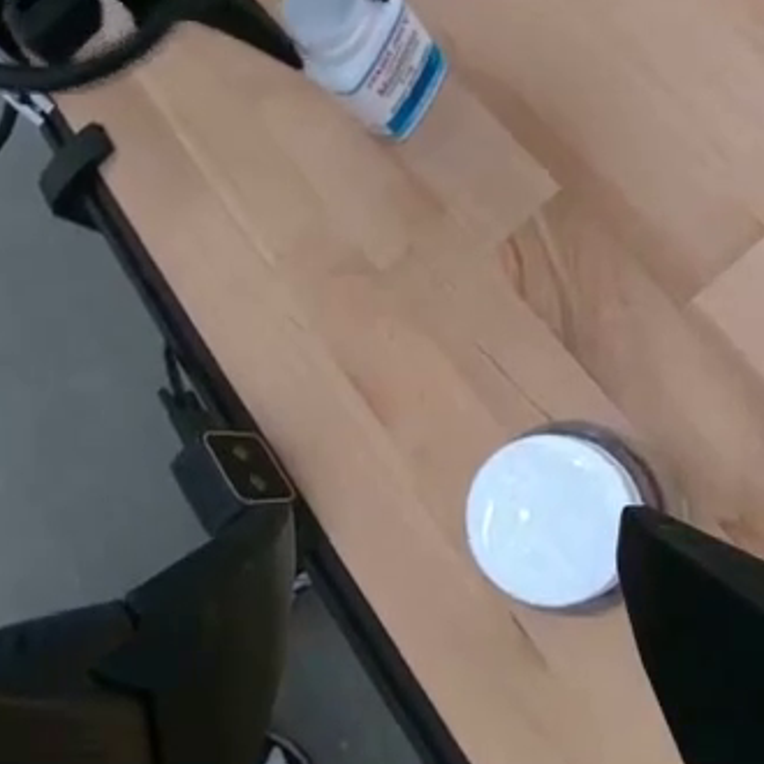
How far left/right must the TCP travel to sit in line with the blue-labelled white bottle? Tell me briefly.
Best guess: 21 mm to the left.

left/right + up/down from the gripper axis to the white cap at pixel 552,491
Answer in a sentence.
Go 35 mm to the right and 43 mm down.

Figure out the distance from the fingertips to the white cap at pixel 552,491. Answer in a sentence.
It measures 112 mm.

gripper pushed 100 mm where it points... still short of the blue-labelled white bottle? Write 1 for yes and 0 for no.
1

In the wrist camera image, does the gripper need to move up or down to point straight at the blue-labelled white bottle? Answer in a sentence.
The answer is up.

